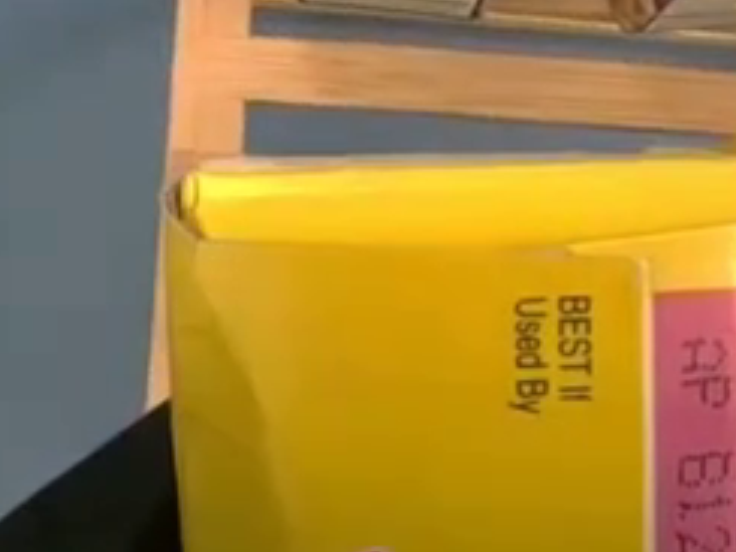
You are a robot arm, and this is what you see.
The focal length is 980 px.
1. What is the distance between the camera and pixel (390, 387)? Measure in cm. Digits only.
6.8
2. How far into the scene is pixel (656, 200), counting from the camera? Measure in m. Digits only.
0.065
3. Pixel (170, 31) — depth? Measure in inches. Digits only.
15.3
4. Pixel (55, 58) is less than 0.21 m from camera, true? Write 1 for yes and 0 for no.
0
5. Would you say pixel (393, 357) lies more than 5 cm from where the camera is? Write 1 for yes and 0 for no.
1
